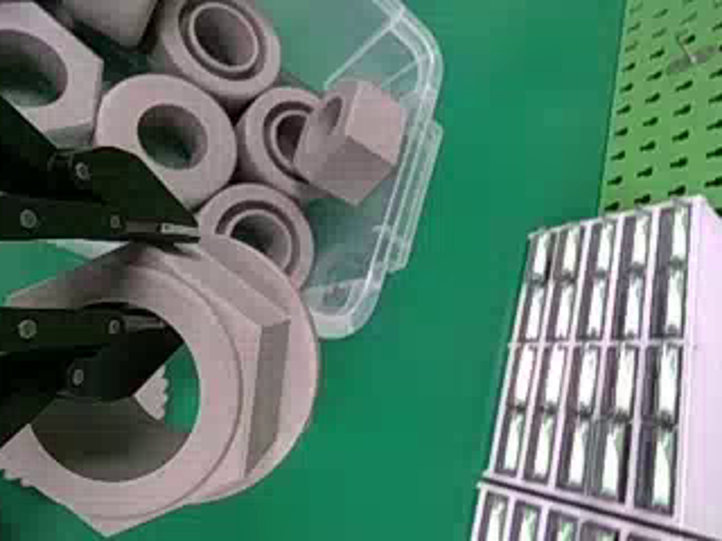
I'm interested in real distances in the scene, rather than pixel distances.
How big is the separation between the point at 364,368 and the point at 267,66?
0.30 m

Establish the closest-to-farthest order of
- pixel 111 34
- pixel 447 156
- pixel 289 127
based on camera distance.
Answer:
pixel 111 34 < pixel 289 127 < pixel 447 156

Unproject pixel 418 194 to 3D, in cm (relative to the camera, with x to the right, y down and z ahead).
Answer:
(4.6, -6.0, 38.9)

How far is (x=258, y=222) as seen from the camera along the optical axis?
41.1cm

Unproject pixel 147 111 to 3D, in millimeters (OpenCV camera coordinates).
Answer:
(-154, -115, 363)

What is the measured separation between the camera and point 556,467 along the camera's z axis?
494 millimetres

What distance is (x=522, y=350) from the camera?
60.0 centimetres

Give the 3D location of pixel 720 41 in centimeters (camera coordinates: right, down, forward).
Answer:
(56.4, -36.0, 72.4)

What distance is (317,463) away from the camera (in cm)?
45.5

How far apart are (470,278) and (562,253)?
12.3 cm

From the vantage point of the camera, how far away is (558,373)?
540 mm

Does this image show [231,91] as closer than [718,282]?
Yes

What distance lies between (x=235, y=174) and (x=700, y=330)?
0.47 m

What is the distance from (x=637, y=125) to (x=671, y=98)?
0.06 m

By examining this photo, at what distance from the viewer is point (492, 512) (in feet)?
1.73

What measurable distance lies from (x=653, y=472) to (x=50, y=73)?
0.58m

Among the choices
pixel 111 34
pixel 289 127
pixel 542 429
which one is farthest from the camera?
pixel 542 429

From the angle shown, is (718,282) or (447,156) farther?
(447,156)

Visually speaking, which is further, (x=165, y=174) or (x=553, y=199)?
(x=553, y=199)

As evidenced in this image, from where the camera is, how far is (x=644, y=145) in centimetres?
76.1

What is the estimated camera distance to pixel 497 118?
673 mm

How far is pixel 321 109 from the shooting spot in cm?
40.9

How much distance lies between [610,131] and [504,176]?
31.6 centimetres
